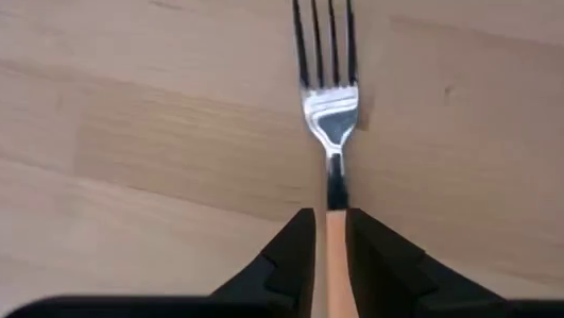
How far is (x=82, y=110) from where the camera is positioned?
160mm

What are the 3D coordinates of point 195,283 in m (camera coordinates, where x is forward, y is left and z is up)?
(0.158, 0.039, -0.056)

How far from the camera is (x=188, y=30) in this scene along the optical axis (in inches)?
5.81

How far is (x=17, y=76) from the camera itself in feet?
0.539

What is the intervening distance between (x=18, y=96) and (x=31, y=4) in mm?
42

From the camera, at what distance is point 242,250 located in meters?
0.152

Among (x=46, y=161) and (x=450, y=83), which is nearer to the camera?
(x=450, y=83)

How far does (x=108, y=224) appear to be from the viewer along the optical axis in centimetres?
16.3

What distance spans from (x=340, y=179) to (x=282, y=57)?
5.5 centimetres

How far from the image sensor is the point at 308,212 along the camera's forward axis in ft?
0.311

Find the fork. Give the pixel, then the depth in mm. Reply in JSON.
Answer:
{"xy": [330, 109], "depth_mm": 138}

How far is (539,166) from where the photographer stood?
0.127 meters

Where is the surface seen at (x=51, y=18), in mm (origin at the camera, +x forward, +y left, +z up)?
(159, 103, 63)

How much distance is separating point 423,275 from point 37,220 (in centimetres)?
17.9

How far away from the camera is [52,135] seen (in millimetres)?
164

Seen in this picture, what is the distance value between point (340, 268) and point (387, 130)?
0.059 m

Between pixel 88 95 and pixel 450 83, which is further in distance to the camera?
pixel 88 95

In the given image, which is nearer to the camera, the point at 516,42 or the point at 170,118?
the point at 516,42
